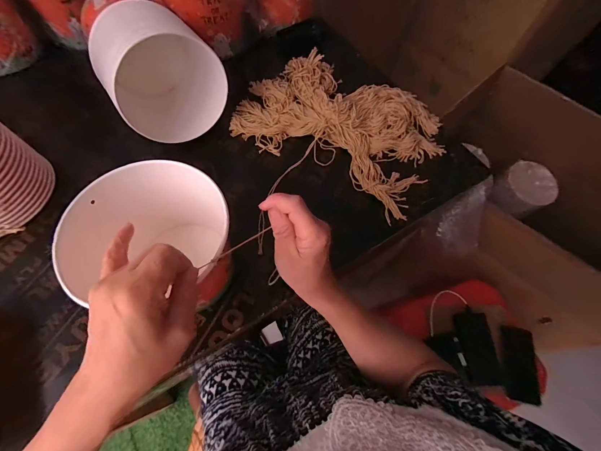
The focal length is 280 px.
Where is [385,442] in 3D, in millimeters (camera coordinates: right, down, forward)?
(71, 182, 237)

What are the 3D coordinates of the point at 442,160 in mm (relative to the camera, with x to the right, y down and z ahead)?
(250, -114, 497)

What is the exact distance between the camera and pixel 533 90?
76.5 centimetres

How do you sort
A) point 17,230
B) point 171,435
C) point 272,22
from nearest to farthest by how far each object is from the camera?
point 17,230, point 272,22, point 171,435

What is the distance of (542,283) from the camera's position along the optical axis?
0.683 metres

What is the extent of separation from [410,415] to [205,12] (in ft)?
2.204

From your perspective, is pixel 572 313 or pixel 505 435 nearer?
pixel 505 435

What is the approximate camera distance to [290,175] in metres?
0.479

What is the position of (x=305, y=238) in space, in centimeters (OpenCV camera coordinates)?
(0.5, 1.3, 28.6)

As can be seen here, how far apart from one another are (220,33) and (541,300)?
982mm

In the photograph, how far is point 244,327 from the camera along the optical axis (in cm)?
37.1

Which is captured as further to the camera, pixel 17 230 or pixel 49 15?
pixel 49 15

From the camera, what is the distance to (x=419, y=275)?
0.914 metres

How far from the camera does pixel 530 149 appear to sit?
90.4cm

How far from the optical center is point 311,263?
0.290 m

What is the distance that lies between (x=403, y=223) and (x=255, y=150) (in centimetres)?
27.8

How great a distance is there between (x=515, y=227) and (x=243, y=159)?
57.3 centimetres

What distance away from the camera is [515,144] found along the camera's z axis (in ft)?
3.119

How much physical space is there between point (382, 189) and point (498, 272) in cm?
53.5

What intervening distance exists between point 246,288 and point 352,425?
201 mm

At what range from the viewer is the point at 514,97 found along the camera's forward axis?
2.802 feet

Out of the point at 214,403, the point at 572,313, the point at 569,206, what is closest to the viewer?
the point at 214,403

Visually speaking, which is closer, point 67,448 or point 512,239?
point 67,448
